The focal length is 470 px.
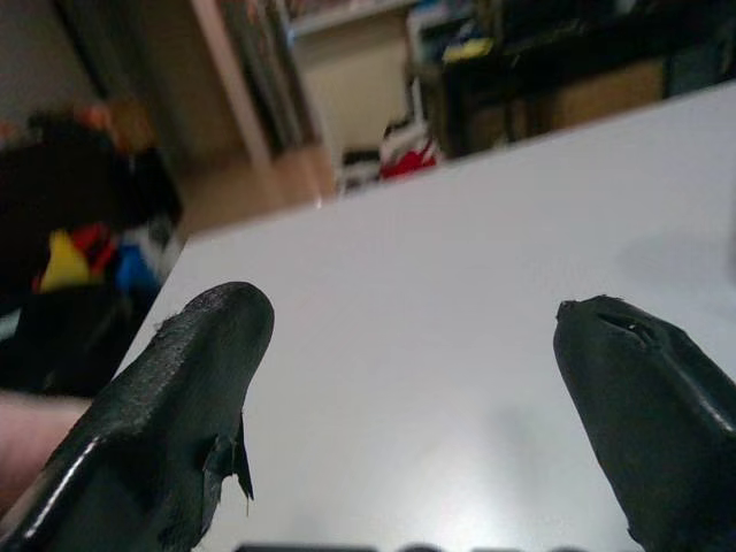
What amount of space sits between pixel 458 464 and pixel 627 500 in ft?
0.556

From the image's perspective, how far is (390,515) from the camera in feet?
0.710

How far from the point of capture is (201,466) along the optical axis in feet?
0.228

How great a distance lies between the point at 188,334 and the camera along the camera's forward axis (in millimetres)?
73

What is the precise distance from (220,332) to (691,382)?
2.83 inches

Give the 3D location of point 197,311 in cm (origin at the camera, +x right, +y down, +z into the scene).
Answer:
(-3.1, 0.6, 8.1)

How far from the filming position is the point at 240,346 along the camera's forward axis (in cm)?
8.5

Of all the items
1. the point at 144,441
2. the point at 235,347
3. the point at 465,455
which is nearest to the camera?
the point at 144,441

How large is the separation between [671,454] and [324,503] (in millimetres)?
194

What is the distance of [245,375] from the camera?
0.089 meters

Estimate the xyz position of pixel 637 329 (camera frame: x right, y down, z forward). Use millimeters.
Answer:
(45, 9, 78)

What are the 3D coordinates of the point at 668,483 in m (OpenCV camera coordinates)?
(0.043, 0.030, 0.067)

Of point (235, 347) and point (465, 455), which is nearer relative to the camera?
point (235, 347)

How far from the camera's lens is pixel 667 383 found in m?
0.068

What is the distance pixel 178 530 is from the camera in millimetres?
66

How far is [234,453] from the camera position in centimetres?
8.2

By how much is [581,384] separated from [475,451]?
0.539 feet

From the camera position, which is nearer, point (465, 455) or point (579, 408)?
point (579, 408)

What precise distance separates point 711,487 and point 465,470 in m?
0.185

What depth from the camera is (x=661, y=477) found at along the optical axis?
6.8cm

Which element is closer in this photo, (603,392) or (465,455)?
(603,392)

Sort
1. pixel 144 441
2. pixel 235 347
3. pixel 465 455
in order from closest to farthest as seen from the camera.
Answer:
1. pixel 144 441
2. pixel 235 347
3. pixel 465 455
